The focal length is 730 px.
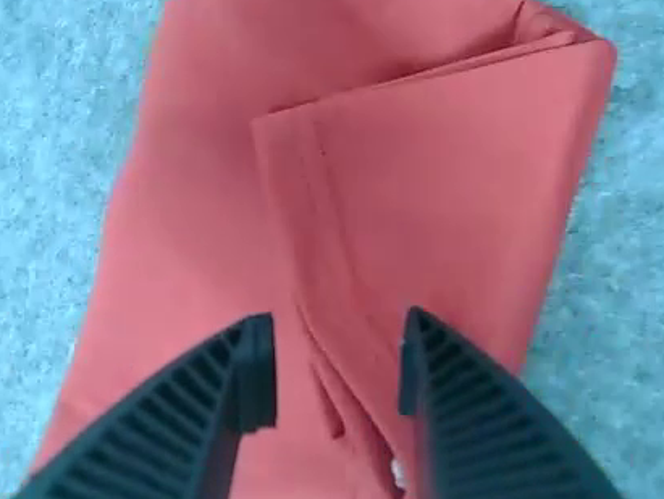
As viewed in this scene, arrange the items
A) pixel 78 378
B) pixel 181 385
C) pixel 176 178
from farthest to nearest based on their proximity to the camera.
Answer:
pixel 78 378 > pixel 176 178 > pixel 181 385

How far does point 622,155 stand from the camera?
0.634 feet

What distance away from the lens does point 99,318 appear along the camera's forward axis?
0.778 ft

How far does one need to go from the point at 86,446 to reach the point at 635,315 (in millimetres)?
149

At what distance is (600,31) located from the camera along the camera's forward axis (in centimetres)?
19.4

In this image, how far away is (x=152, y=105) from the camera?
221mm

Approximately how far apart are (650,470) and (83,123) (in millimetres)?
202

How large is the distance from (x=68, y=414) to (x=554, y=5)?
0.198m

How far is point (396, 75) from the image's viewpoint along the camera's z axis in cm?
18.5

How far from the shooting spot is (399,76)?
0.608ft

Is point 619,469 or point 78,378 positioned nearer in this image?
point 619,469

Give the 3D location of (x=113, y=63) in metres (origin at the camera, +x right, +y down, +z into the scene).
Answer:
(-0.074, -0.063, 0.243)

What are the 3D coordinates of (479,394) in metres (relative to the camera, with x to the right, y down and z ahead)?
(0.021, 0.021, 0.108)

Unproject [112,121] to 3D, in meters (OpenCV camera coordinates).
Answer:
(-0.074, -0.043, 0.243)

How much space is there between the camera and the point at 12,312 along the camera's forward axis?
0.845 ft

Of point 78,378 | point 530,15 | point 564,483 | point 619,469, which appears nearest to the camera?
point 564,483

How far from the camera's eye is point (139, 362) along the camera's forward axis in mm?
229

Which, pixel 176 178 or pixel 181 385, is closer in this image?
pixel 181 385

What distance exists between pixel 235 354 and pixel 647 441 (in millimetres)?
127

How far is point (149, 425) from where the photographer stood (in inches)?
3.92

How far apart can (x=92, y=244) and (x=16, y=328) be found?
4.3 centimetres

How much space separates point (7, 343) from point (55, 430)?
3.6 centimetres

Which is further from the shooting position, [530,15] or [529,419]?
[530,15]
